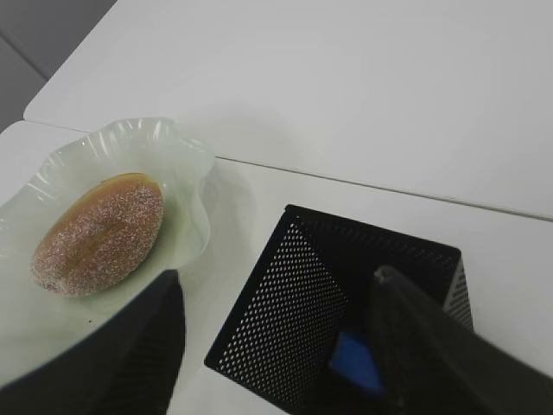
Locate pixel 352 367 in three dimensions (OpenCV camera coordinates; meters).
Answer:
(0.040, 0.094, 0.228)

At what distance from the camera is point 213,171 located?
1.235ft

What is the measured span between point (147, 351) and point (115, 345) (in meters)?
0.011

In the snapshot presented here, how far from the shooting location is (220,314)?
290 millimetres

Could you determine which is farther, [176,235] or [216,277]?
[176,235]

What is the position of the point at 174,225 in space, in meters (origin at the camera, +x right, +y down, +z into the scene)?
(-0.086, 0.029, 0.352)

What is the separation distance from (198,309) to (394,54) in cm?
26.4

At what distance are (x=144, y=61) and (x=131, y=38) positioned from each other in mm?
79

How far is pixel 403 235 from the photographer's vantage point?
0.152m

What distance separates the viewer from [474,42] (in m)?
0.337

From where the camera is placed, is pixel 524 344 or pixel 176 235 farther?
pixel 176 235

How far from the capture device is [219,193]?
358 millimetres

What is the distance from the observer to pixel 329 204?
1.005 ft

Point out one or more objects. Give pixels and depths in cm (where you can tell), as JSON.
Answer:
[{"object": "wavy green plate", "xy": [186, 165], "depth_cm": 34.4}, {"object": "black mesh pen holder", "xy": [294, 328]}, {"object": "bread", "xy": [99, 234], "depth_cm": 30.2}]

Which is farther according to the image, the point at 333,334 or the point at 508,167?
the point at 508,167

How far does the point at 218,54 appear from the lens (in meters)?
0.482

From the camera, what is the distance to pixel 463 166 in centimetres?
28.0

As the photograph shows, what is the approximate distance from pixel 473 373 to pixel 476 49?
32.1 cm
